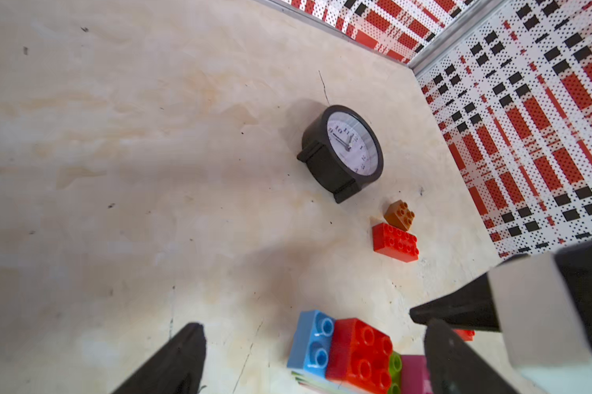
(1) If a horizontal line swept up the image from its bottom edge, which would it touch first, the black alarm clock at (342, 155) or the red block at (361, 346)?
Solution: the red block
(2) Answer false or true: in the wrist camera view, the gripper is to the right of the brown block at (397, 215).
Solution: false
